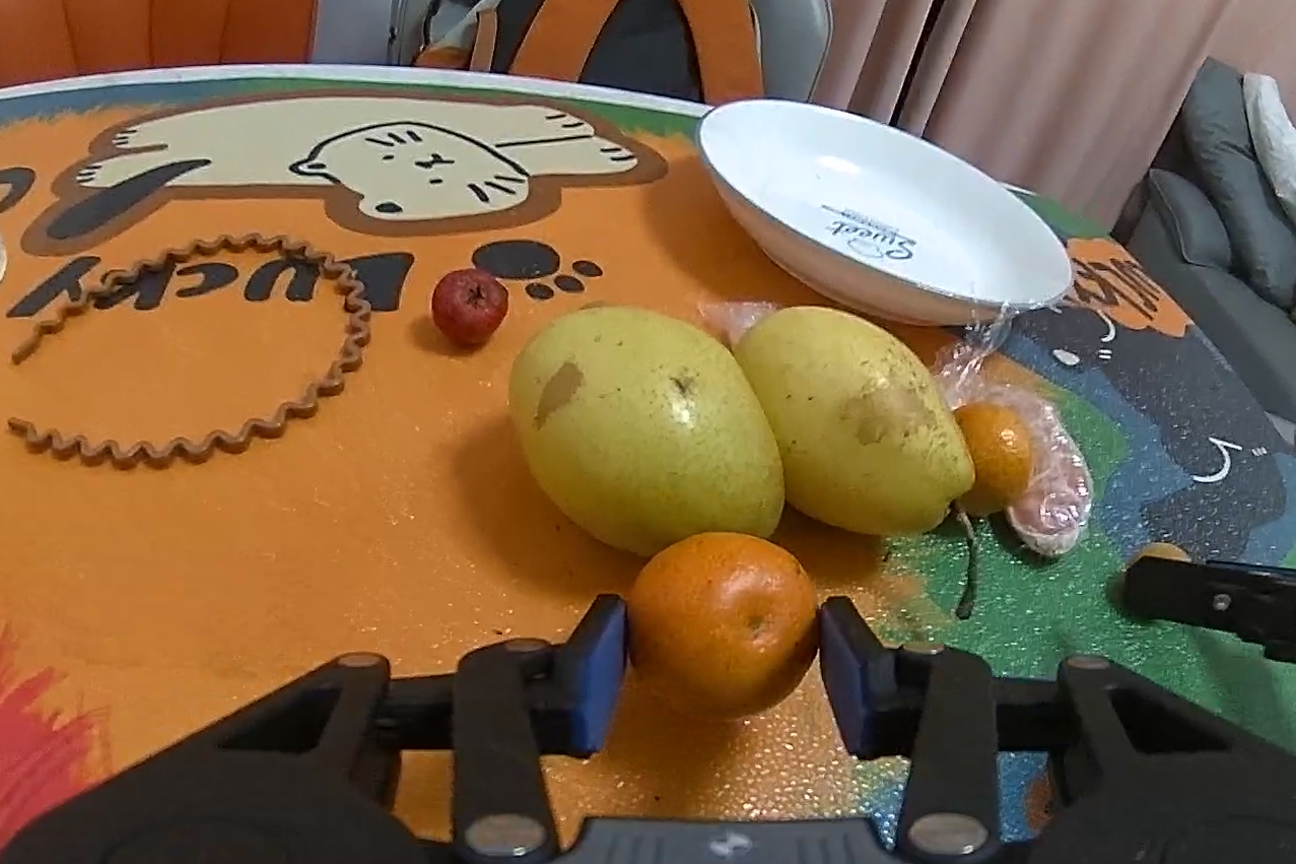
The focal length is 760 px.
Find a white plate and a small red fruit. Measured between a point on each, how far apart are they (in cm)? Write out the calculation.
White plate: at (884, 222), depth ≈ 40.9 cm
Small red fruit: at (467, 300), depth ≈ 24.2 cm
Difference in the image plane ≈ 19.2 cm
Depth difference = 40.9 - 24.2 = 16.7 cm
Distance = √(difference in the image plane² + depth difference²) = √(19.2² + 16.7²) = 25.4 cm
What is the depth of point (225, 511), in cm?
18.0
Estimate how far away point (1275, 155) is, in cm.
158.3
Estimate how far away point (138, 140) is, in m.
0.304
